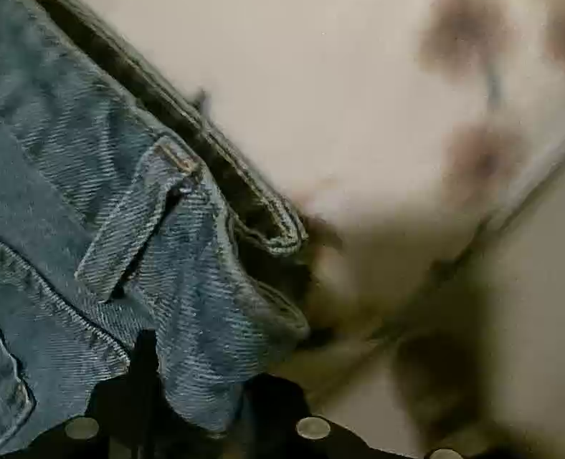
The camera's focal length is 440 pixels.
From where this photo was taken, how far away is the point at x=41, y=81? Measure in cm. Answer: 11.4 centimeters.
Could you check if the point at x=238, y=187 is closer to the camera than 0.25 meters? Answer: Yes.
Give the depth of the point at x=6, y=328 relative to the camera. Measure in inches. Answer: 5.5 inches.
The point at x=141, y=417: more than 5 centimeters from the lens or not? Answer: Yes.
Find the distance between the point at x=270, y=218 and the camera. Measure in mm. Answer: 124 millimeters.
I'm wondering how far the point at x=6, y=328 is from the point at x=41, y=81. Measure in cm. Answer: 9.3 centimeters.
